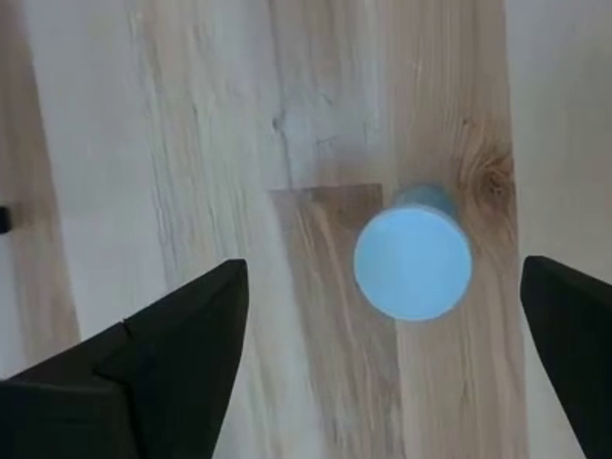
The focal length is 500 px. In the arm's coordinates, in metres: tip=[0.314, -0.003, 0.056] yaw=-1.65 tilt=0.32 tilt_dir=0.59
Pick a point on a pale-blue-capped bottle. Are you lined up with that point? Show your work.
Pale-blue-capped bottle: pixel (414, 262)
Where the gripper would land: (385, 279)
Error right in the picture ≈ 0.007 m
Error up in the picture ≈ 0.004 m
Picture right, in the arm's axes = (cos(yaw), sin(yaw)) = (cos(-1.65), sin(-1.65)) = (-0.079, -0.997)
Picture up, in the arm's axes = (-sin(yaw), cos(yaw)) = (0.997, -0.079)
Move = error right * picture right + error up * picture up = 0.007 * (-0.079, -0.997) + 0.004 * (0.997, -0.079) = (0.003, -0.007) m
New position = tip + move = (0.314, -0.003) + (0.003, -0.007) = (0.317, -0.010) m
Distance to move = sqrt(0.003^2 + (-0.007)^2) = 0.008 m
Lined up (within 0.02 m)? 0.008 < 0.02, so yes
